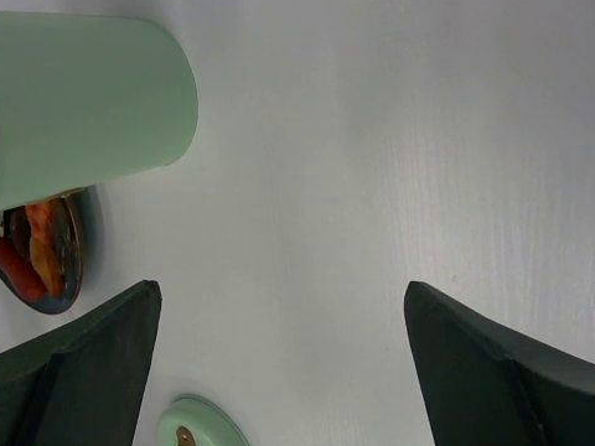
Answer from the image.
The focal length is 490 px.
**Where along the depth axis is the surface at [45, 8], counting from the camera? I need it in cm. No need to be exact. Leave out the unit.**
39

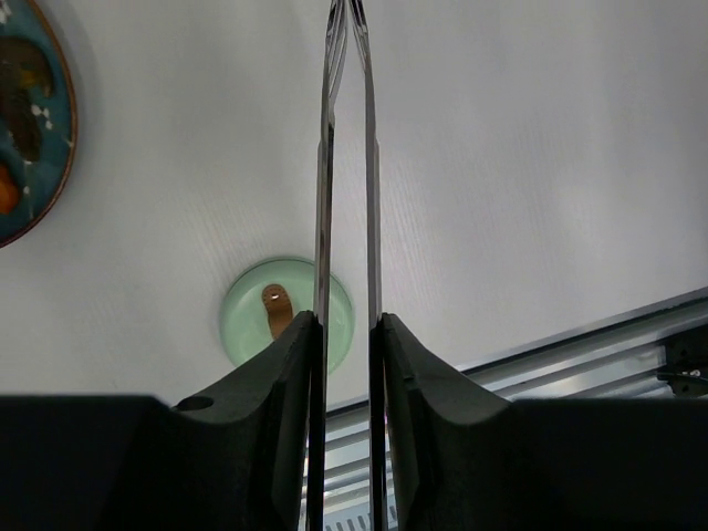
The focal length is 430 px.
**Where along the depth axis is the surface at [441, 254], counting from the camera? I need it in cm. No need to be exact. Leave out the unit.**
36

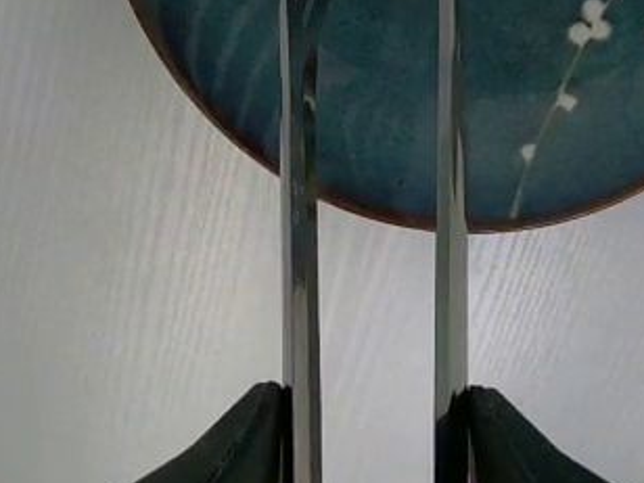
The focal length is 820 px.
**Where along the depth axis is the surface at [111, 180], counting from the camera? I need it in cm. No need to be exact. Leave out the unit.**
29

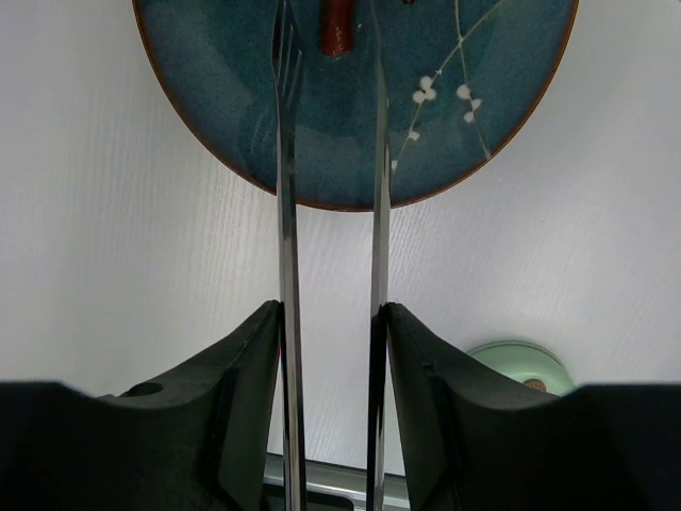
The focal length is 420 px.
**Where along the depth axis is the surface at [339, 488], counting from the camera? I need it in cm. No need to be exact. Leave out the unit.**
34

